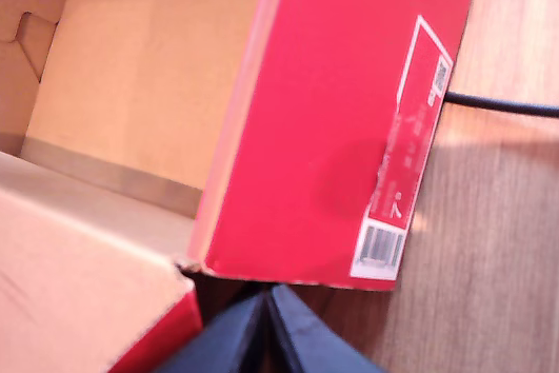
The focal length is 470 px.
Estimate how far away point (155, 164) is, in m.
0.295
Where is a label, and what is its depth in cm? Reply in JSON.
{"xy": [408, 153], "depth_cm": 17.0}
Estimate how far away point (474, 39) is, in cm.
19.2
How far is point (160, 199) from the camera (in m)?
0.286
